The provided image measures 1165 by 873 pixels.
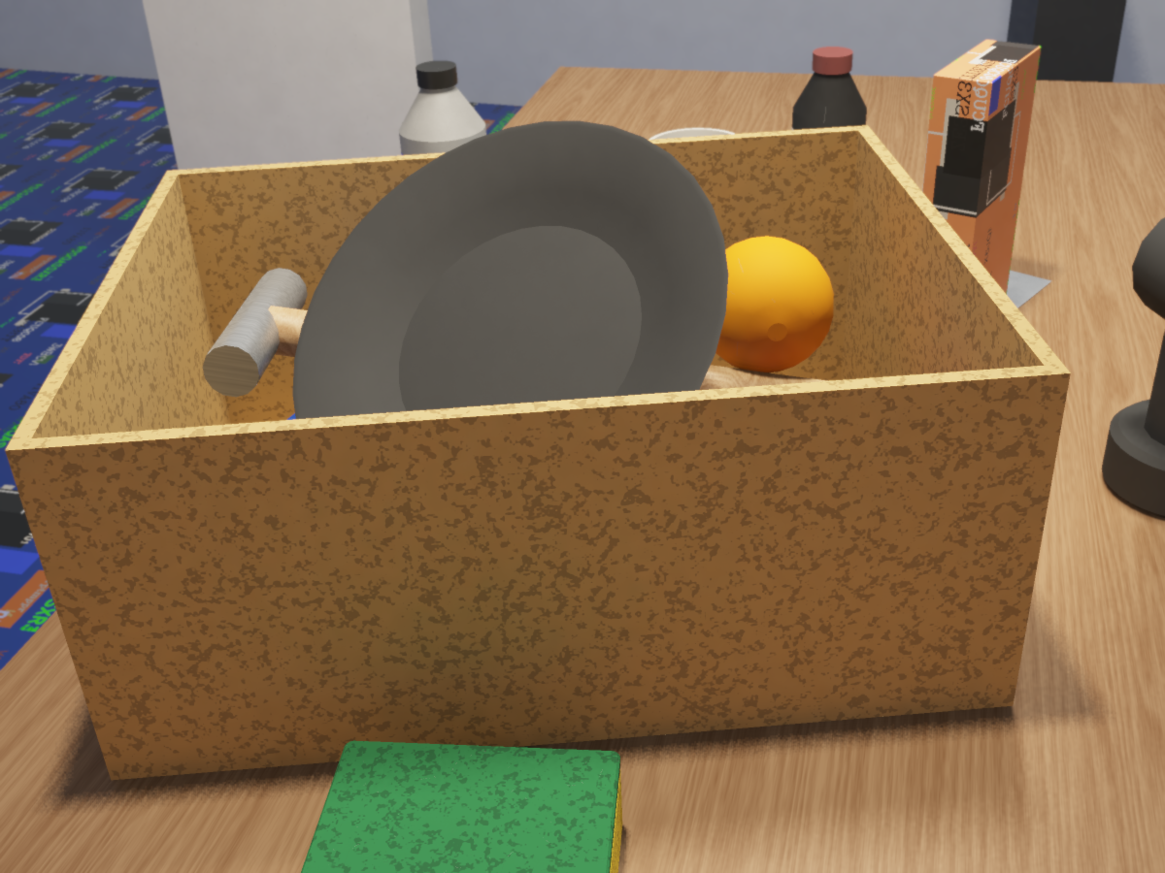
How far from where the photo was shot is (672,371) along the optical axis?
57.4 centimetres

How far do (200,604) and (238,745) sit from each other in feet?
0.255

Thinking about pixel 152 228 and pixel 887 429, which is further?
pixel 152 228

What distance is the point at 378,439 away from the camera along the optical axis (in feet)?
1.611

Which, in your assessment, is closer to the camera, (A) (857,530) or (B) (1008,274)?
(A) (857,530)

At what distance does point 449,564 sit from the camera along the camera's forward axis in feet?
1.717

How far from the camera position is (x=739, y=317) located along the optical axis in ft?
2.159

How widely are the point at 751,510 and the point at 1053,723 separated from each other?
0.180m

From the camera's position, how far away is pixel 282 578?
52.1 cm

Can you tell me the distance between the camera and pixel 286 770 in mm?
573

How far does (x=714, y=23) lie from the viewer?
3.098 m

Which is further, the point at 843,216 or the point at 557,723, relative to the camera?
the point at 843,216

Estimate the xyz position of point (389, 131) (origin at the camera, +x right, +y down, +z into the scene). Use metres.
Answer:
(-0.296, -0.468, 2.006)

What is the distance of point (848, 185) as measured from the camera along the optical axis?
30.08 inches

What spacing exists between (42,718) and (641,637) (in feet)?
0.936

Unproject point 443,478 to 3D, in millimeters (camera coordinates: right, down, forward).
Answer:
(-53, 16, 502)

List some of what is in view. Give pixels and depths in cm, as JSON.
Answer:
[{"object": "plate", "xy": [519, 280], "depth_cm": 64.4}]

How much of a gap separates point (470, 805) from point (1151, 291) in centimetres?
44.0
